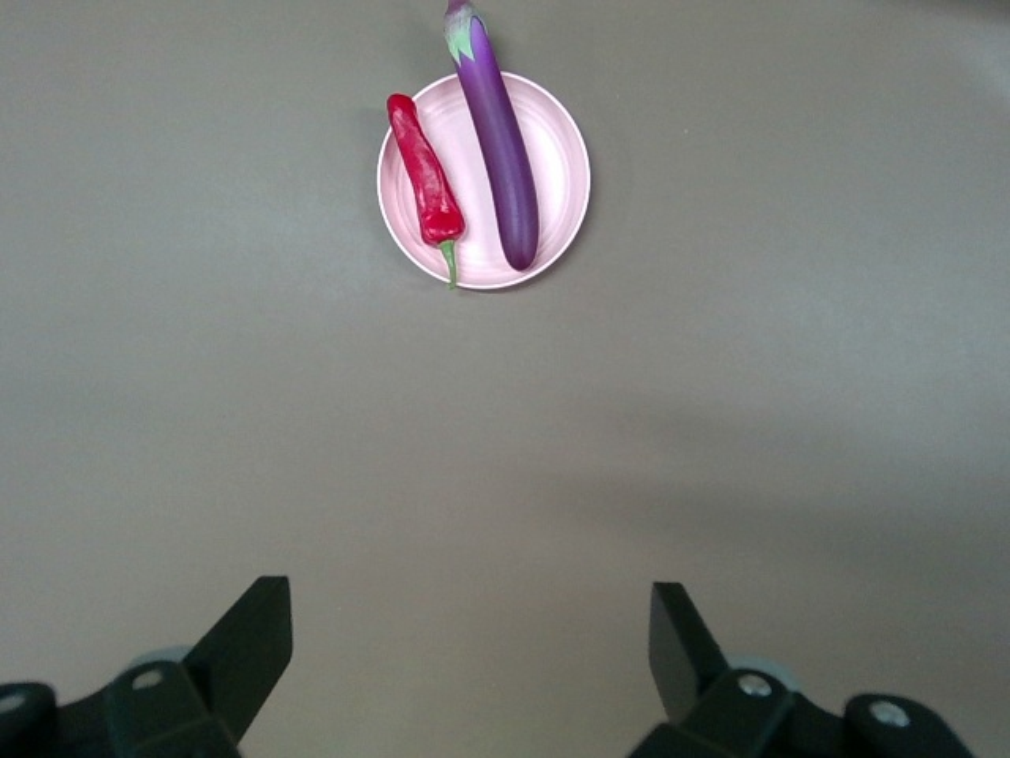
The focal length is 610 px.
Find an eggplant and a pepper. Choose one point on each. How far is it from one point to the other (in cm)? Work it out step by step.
Eggplant: pixel (502, 149), depth: about 54.2 cm
Pepper: pixel (444, 225), depth: about 56.2 cm
Offset in the image plane: about 8.3 cm
Depth offset = 56.2 - 54.2 = 2.0 cm
Straight-line distance = sqrt(offset in the image plane^2 + depth offset^2) = sqrt(8.3^2 + 2.0^2) = 8.5 cm
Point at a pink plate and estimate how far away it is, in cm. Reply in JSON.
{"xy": [556, 146], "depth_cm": 57.7}
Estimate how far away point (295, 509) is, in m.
0.63
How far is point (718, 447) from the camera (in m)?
0.61
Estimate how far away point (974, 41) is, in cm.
57.1
